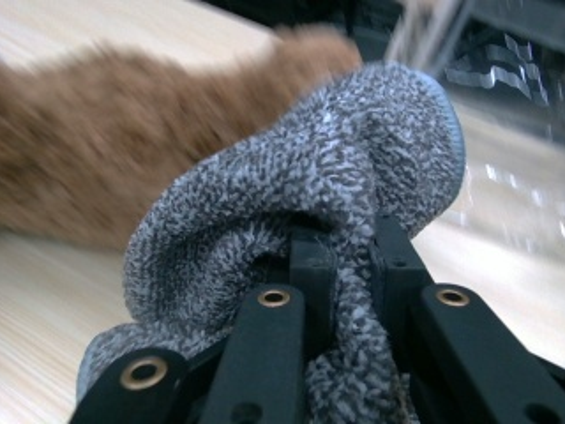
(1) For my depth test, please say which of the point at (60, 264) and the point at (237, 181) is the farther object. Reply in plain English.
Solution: Looks like the point at (60, 264).
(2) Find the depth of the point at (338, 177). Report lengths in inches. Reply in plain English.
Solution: Maybe 3.5 in.
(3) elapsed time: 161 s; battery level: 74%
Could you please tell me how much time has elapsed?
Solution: The elapsed time is 161 seconds.
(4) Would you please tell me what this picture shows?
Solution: A black gripper is holding a speckled grey cloth above a pale wooden surface, with a blurry brown furry object behind it.
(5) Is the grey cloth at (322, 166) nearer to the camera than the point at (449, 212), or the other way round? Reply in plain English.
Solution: The grey cloth at (322, 166), it seems.
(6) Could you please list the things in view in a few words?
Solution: Grey cloth, black gripper, brown furry object, pale wooden surface, clear plastic
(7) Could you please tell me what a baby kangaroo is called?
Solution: A baby kangaroo is called a joey.
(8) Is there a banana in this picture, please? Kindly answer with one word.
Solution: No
